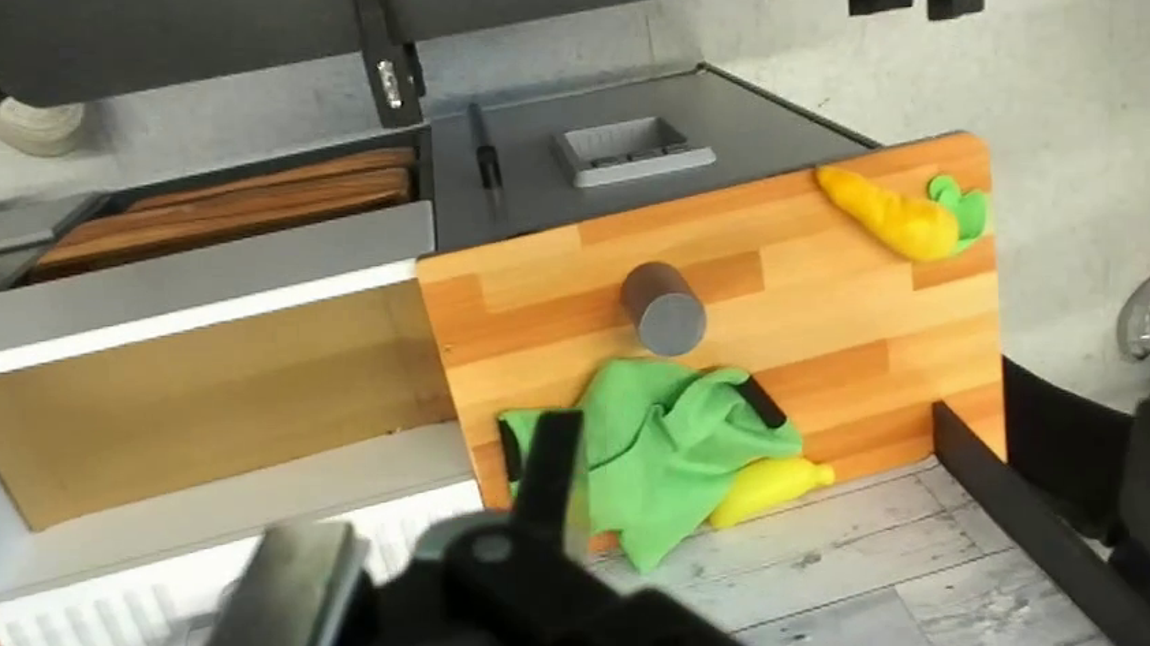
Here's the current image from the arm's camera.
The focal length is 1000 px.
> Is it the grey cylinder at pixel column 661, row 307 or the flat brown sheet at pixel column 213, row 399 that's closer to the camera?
The grey cylinder.
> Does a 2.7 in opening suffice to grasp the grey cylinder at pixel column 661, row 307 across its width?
Yes.
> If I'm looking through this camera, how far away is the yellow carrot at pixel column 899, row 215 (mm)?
651 mm.
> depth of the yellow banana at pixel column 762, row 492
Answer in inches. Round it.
28 in.
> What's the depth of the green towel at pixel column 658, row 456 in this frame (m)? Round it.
0.69 m.
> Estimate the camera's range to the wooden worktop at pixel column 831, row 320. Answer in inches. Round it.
28 in.
